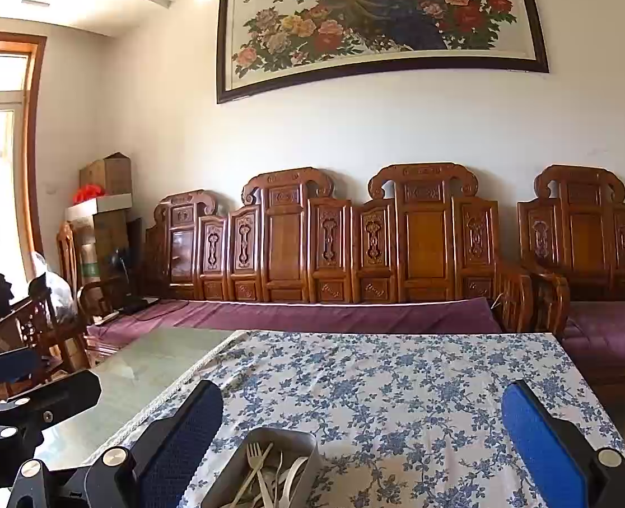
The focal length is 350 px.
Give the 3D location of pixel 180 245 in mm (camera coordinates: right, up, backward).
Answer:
(-830, 66, -2060)

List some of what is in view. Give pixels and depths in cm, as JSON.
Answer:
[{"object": "utensils", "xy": [266, 481], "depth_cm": 44.4}, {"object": "tablecloth", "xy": [448, 415], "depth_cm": 56.2}]

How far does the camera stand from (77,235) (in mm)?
1896

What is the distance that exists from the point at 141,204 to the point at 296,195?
1.213 metres

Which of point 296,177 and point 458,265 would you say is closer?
point 458,265

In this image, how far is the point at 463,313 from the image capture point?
1292mm

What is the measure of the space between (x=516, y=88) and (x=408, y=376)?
4.866ft

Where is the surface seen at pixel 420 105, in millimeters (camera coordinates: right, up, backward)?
(502, 743, -1530)

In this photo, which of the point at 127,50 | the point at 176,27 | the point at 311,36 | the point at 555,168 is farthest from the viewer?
the point at 127,50

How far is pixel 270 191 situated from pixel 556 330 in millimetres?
1492

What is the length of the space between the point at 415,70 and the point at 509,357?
1421 millimetres

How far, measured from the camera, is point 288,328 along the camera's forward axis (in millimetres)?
1384

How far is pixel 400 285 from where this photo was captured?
5.146 ft

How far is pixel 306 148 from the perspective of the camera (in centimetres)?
176.6

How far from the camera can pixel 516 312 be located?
3.229ft

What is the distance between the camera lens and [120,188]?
2144 mm

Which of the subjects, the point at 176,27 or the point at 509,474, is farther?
the point at 176,27

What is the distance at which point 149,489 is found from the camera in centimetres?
6.5
